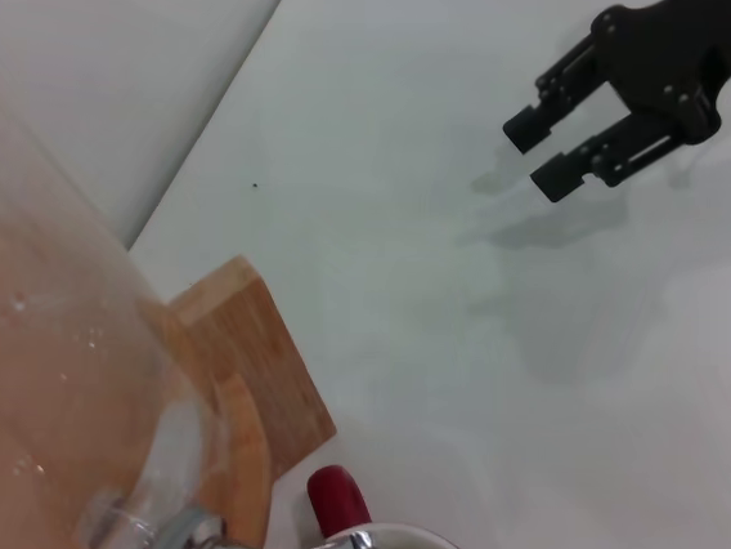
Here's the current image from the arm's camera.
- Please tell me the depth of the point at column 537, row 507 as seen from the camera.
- 34 centimeters or so.
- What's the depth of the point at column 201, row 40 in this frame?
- 51 centimeters from the camera.
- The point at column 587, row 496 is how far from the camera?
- 34 centimeters from the camera.
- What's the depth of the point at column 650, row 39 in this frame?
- Approximately 33 centimeters.
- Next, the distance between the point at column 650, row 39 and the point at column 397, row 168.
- The distance is about 17 centimeters.
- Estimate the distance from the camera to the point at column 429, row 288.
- The depth is 41 centimeters.
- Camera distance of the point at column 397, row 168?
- Somewhere near 46 centimeters.
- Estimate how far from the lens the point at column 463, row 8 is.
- 53 centimeters or so.
